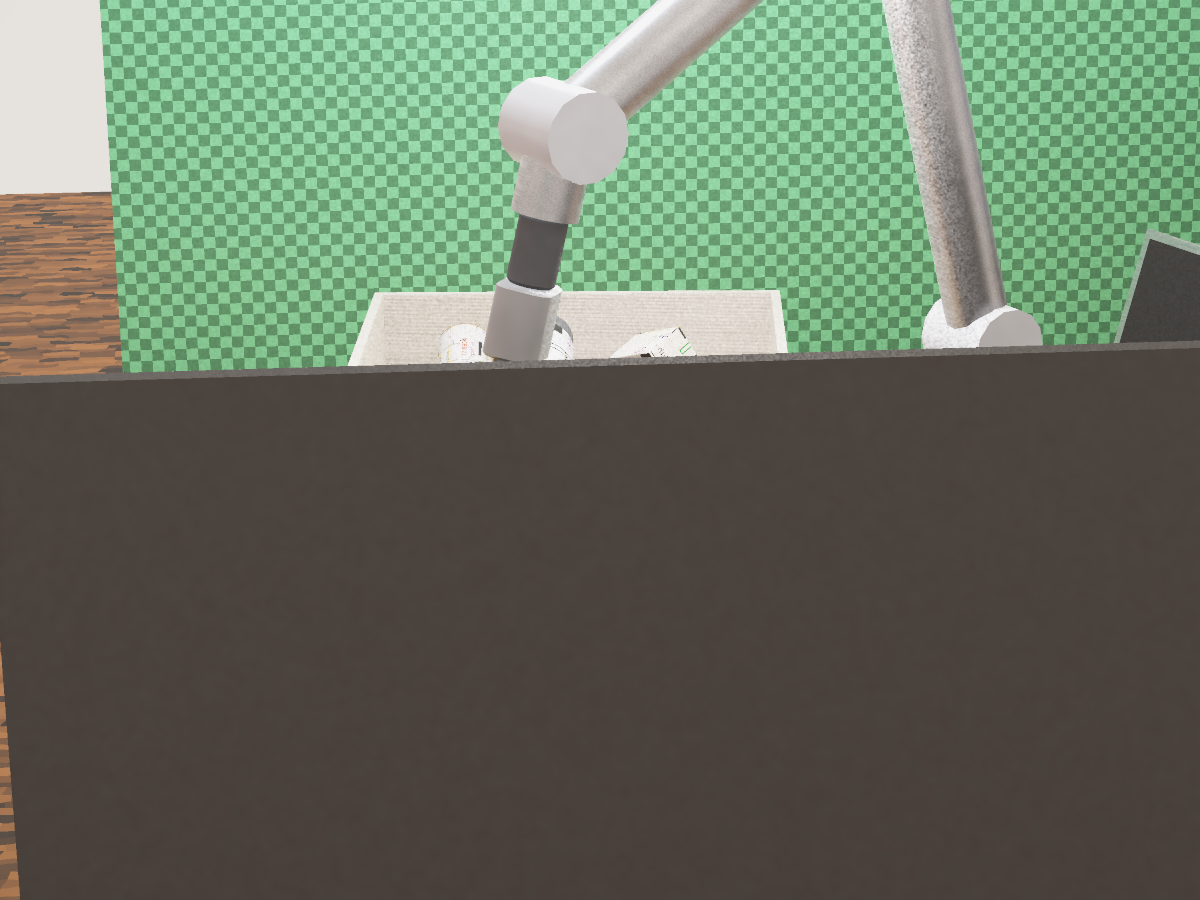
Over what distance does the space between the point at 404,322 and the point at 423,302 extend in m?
0.03

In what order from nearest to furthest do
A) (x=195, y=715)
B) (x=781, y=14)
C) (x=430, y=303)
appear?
(x=195, y=715) < (x=430, y=303) < (x=781, y=14)

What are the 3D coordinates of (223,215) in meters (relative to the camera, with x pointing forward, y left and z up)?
(3.239, 0.404, 0.252)

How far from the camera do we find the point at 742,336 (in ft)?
9.79

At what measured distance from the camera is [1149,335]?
3.03 m

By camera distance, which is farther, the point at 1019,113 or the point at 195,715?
the point at 1019,113

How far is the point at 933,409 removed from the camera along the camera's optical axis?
2.26 meters

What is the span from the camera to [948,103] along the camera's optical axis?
8.481 ft

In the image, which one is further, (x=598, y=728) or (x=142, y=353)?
(x=142, y=353)

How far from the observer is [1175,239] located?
118.91 inches

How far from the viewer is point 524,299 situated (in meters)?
2.41

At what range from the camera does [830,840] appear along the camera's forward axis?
7.757 ft

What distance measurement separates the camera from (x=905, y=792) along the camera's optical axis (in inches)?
92.76

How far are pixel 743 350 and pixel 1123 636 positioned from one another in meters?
0.75

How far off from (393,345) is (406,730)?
0.76 metres

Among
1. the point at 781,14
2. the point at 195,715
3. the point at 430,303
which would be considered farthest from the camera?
the point at 781,14

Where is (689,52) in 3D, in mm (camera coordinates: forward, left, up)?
(2425, -72, 319)

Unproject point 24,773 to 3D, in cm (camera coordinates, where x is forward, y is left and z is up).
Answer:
(230.2, 43.9, -24.7)

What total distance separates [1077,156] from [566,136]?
1070 mm

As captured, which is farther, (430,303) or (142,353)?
(142,353)

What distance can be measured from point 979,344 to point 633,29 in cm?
45.8

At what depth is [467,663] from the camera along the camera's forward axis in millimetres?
2299

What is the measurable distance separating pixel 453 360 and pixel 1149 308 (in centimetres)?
72.3
